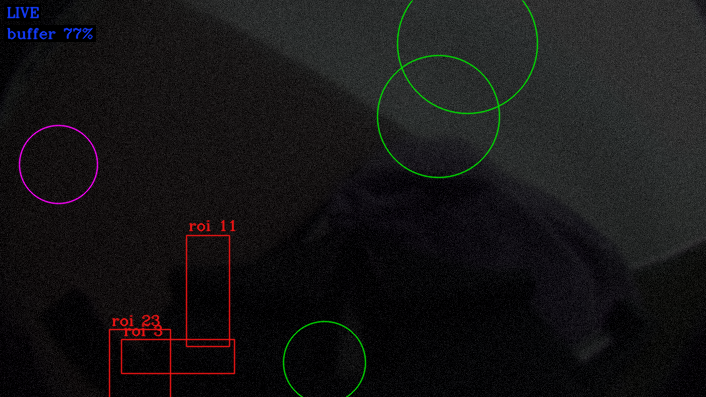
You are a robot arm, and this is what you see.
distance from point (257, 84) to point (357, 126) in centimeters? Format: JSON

{"result_cm": 13.0}

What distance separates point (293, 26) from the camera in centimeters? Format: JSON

{"result_cm": 34.4}

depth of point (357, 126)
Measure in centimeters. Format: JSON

{"result_cm": 27.2}

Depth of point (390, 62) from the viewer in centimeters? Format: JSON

{"result_cm": 35.4}

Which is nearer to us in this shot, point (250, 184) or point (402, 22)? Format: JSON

{"result": "point (250, 184)"}

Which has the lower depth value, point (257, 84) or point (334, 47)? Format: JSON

{"result": "point (257, 84)"}

